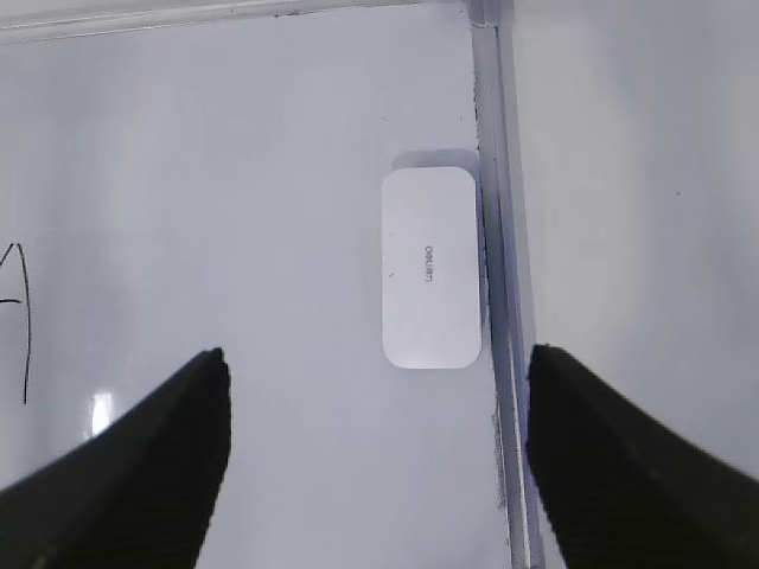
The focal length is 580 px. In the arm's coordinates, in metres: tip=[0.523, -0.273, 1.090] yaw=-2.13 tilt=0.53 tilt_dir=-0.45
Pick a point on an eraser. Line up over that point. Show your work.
Eraser: at (432, 267)
Where the gripper would land: (396, 339)
Gap right in the image ≈ 0.024 m
Gap up in the image ≈ 0.047 m
Image right, in the arm's axes = (cos(yaw), sin(yaw)) = (cos(-2.13), sin(-2.13)) = (-0.531, -0.848)
Image up, in the arm's axes = (-sin(yaw), cos(yaw)) = (0.848, -0.531)
Move = gap right · image right + gap up · image up = 0.024 · (-0.531, -0.848) + 0.047 · (0.848, -0.531) = (0.027, -0.045) m
Goal = tip + move = (0.523, -0.273) + (0.027, -0.045) = (0.550, -0.318) m
Length of the move = √(0.027² + (-0.045)²) = 0.052 m
Lined up already (within 0.02 m)? 0.052 ≥ 0.02, so no
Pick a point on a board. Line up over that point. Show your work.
Board: at (237, 178)
Where the gripper would land: (396, 339)
Gap right in the image ≈ -0.116 m
Gap up in the image ≈ 0.119 m
Image right, in the arm's axes = (cos(yaw), sin(yaw)) = (cos(-2.13), sin(-2.13)) = (-0.531, -0.848)
Image up, in the arm's axes = (-sin(yaw), cos(yaw)) = (0.848, -0.531)
Move = gap right · image right + gap up · image up = -0.116 · (-0.531, -0.848) + 0.119 · (0.848, -0.531) = (0.163, 0.035) m
Goal = tip + move = (0.523, -0.273) + (0.163, 0.035) = (0.686, -0.238) m
Length of the move = √(0.163² + 0.035²) = 0.167 m
Lined up already (within 0.02 m)? 0.167 ≥ 0.02, so no
